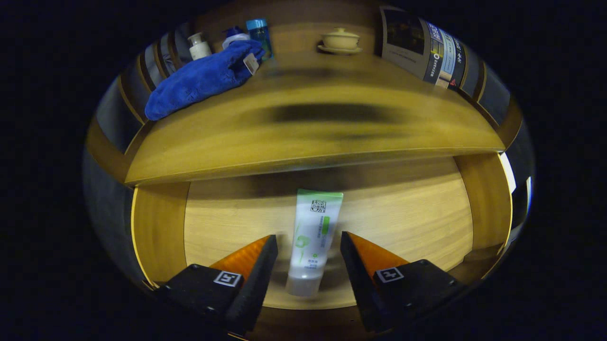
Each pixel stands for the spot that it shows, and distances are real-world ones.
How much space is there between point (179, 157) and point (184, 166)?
0.019m

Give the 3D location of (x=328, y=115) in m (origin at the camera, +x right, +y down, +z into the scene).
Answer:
(0.014, -0.048, 0.099)

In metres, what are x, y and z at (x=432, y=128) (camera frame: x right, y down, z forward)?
(0.101, -0.045, 0.090)

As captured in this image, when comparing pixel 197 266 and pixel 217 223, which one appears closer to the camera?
pixel 197 266

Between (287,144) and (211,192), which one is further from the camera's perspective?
(211,192)

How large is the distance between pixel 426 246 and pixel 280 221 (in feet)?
0.705

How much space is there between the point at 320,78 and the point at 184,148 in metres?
0.153

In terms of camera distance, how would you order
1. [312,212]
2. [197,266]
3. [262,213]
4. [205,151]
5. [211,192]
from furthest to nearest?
[211,192], [262,213], [312,212], [205,151], [197,266]

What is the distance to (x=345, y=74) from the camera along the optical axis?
138 mm

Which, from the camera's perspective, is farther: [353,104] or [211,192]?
[211,192]

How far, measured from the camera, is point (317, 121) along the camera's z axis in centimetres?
9.7

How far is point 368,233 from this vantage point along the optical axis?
6.75 inches

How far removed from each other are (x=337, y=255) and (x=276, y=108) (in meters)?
0.190

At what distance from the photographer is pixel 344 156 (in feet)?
0.280

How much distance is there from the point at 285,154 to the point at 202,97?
14.9 centimetres

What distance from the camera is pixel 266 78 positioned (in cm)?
14.5

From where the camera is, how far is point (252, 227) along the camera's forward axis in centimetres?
18.6

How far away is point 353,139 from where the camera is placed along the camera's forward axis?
8.8 centimetres

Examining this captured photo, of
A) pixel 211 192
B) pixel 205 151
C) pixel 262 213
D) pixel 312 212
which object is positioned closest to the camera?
pixel 205 151

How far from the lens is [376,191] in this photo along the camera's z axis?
0.195m

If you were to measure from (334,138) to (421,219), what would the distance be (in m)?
0.193

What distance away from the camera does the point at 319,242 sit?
0.154 m

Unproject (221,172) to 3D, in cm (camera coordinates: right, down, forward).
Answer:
(-5.4, -0.3, 8.7)
